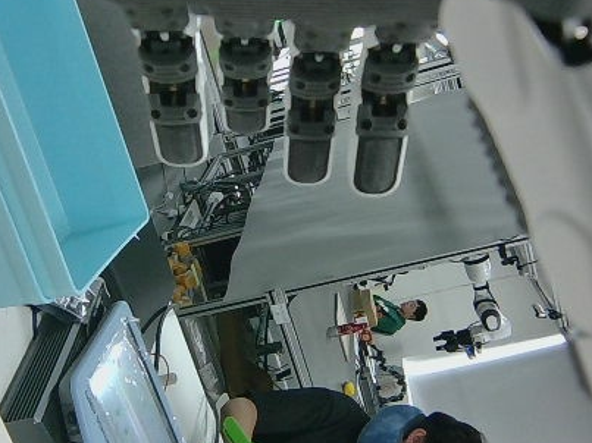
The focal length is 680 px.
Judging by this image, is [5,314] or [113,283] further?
[113,283]

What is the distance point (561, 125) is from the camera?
0.081 metres

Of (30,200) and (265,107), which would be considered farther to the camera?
(30,200)

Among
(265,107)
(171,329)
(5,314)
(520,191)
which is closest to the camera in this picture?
(520,191)

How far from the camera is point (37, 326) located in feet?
2.829

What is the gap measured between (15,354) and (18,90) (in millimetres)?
316

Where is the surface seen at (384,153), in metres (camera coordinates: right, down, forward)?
(0.028, -0.022, 0.218)

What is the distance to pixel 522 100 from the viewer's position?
83 mm

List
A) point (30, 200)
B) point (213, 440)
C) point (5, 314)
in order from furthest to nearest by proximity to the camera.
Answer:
point (213, 440)
point (5, 314)
point (30, 200)

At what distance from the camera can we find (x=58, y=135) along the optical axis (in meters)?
0.765

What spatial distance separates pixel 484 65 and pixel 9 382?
808mm

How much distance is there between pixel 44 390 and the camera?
0.753m

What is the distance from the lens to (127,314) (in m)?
0.923

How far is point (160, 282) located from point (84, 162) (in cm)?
47.8

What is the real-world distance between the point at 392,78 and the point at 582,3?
11.7cm

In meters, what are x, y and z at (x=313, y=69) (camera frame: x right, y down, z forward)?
(0.005, -0.043, 0.193)

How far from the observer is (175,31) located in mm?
168

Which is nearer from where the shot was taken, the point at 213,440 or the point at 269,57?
the point at 269,57

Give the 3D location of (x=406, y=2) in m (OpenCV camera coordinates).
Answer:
(0.014, -0.028, 0.087)

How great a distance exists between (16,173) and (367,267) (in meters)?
1.965

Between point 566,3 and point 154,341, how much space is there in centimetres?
112.0

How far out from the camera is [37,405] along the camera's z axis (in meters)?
0.734

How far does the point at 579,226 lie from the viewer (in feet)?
0.283
